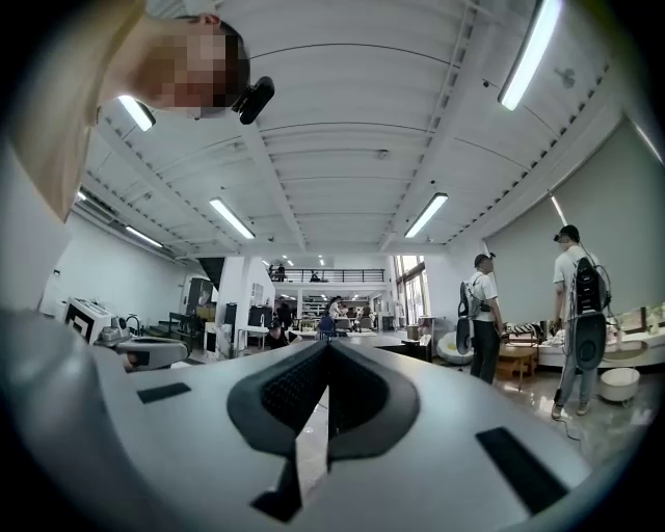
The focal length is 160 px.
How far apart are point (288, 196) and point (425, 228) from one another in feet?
8.886

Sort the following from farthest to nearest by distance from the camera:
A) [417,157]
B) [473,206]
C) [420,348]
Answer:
1. [473,206]
2. [417,157]
3. [420,348]

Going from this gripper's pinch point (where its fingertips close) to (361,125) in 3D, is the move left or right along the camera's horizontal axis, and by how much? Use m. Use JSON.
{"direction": "right", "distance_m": 0.271}

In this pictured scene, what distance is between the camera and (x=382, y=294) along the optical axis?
507.3 cm

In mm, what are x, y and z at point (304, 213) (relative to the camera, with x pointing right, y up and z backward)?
(-501, 878, -2648)

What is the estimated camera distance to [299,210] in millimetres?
2549

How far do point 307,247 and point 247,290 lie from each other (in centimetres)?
180.2

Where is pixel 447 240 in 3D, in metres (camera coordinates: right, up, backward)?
(2.825, 0.581, -3.405)

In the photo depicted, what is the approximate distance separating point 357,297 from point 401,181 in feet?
12.828

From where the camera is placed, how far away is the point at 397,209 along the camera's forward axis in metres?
2.462

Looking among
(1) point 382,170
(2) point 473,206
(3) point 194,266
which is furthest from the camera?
(3) point 194,266

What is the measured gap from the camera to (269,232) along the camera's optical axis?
3.235 m

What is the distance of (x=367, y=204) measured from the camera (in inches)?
94.05

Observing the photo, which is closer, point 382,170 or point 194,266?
point 382,170

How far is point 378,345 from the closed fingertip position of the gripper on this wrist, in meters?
0.624

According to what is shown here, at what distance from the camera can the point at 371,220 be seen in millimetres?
2832

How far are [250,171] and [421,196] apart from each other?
245.4 centimetres

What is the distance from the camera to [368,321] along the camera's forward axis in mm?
3848

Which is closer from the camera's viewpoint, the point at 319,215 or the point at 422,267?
the point at 319,215

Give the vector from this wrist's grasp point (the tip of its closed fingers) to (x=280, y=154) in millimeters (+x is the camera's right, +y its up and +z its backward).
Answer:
(-604, 1302, -1424)

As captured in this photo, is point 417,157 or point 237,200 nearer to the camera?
point 417,157

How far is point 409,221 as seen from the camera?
9.180 feet

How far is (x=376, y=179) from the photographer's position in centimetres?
189.3

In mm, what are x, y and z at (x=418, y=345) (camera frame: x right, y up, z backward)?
(347, -336, -559)

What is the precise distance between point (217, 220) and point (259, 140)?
2.182 m

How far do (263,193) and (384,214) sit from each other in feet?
6.651

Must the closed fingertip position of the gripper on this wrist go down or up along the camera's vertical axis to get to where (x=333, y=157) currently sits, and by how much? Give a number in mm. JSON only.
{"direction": "up", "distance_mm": 1273}
